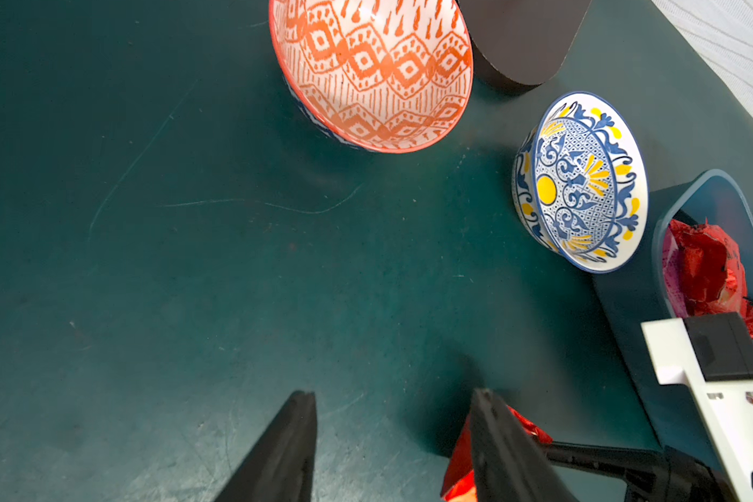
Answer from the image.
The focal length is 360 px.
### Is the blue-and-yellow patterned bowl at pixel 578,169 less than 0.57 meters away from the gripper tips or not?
Yep.

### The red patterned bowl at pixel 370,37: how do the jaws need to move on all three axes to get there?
0.017 meters to the left, 0.077 meters up, 0.185 meters forward.

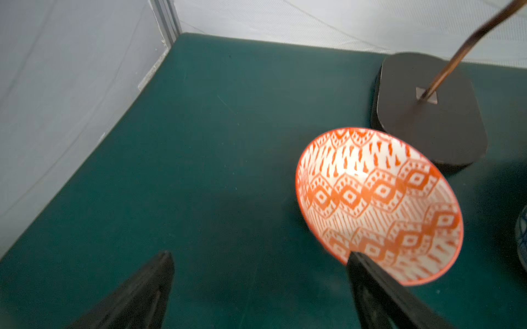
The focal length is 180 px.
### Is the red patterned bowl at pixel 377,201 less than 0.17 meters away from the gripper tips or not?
Yep.

